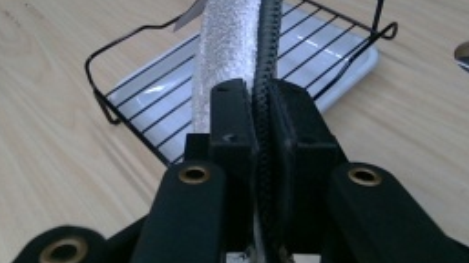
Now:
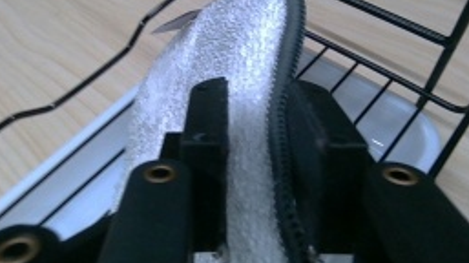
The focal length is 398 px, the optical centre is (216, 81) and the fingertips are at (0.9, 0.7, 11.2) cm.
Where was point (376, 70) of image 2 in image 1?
[346, 19]
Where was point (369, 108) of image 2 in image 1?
[336, 39]
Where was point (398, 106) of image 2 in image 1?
[355, 40]
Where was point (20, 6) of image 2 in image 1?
out of view
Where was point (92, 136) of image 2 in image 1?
[167, 55]
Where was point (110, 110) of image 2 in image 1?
[179, 44]
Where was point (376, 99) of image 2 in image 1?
[341, 35]
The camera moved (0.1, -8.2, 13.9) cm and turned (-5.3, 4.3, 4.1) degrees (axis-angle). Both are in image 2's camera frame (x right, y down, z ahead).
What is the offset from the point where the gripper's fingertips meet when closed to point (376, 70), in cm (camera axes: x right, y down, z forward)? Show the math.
Match in image 1: (346, 19)
Lens distortion: small
Without the rotation = (346, 19) rotated by (5.3, -4.3, -4.1) degrees = (310, -26)
Disparity in y = -26 - 70 = -96 px
Pixels from centre = -26 - 81 = -107 px
Depth = (focal length * move down - pixels from centre * move ahead) / disparity = (398 * (-8.2) - (-107) * 13.9) / (-96) = (-3263.6 - (-1487.3)) / (-96) = -1776.3 / (-96) = 18.5 cm
Right of the camera = (x - centre x) * depth / focal length = (376 - 216) * 18.5 / 398 = 7.4 cm
Down from the camera = (y - centre y) * depth / focal length = (70 - 81) * 18.5 / 398 = -0.5 cm
Offset = (right, down, depth) - fingertips = (7.4, -0.5, 18.5) - (0.9, 0.7, 11.2) = (6.5, -1.2, 7.3) cm
Would closing now pinch that exact spot? no
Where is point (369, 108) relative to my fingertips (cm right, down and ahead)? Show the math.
Match in image 1: (336, 39)
Lens distortion: small
Without the rotation = (336, 39) rotated by (5.3, -4.3, -4.1) degrees = (301, -5)
Disparity in y = -5 - 108 = -113 px
Pixels from centre = -5 - 81 = -86 px
Depth = (focal length * move down - pixels from centre * move ahead) / disparity = (398 * (-8.2) - (-86) * 13.9) / (-113) = (-3263.6 - (-1195.4)) / (-113) = -2068.2 / (-113) = 18.3 cm
Right of the camera = (x - centre x) * depth / focal length = (369 - 216) * 18.3 / 398 = 7.0 cm
Down from the camera = (y - centre y) * depth / focal length = (108 - 81) * 18.3 / 398 = 1.2 cm
Offset = (right, down, depth) - fingertips = (7.0, 1.2, 18.3) - (0.9, 0.7, 11.2) = (6.1, 0.5, 7.1) cm
Would closing now pinch that exact spot? no
